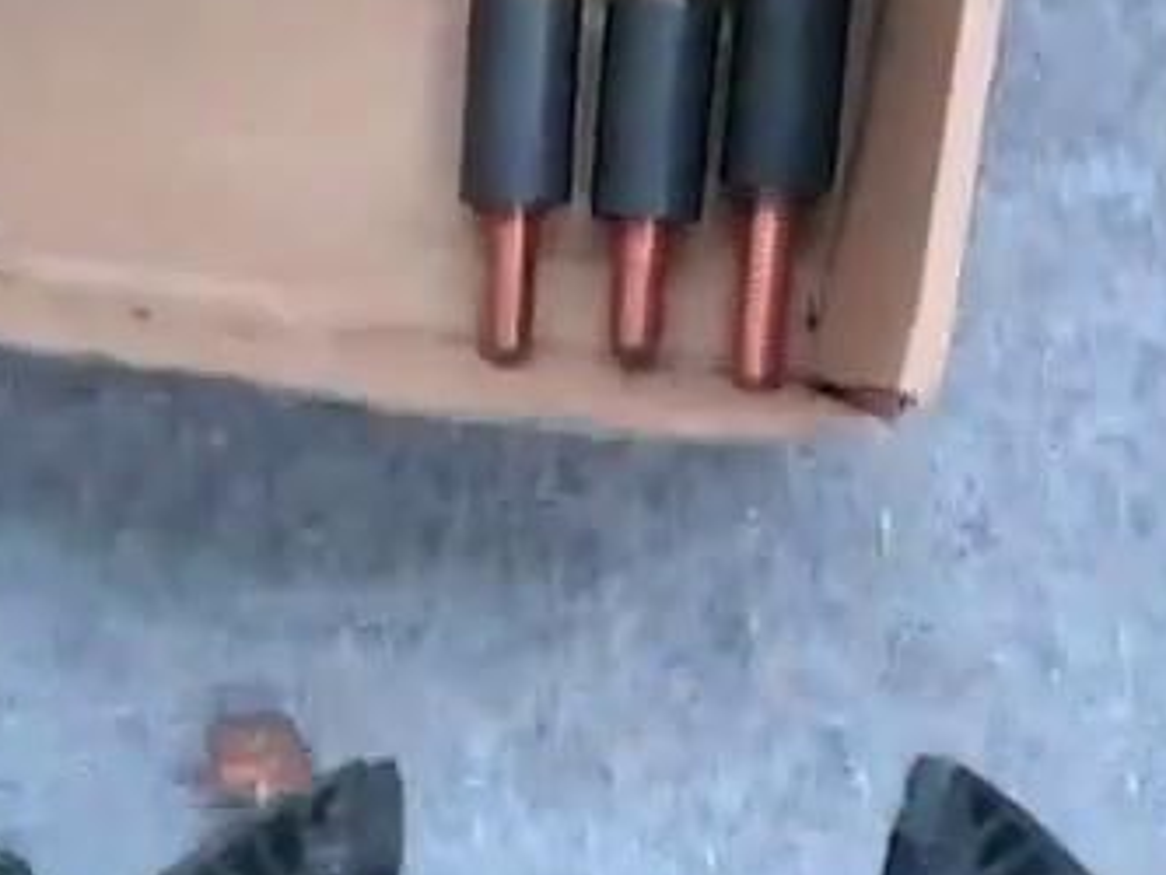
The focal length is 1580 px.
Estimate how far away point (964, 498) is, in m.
0.26
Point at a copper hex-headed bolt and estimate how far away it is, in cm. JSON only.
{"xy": [526, 29], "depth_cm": 23.9}
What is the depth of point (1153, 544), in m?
0.26
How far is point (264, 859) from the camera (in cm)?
11.2
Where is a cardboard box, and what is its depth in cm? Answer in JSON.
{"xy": [26, 19], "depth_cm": 26.6}
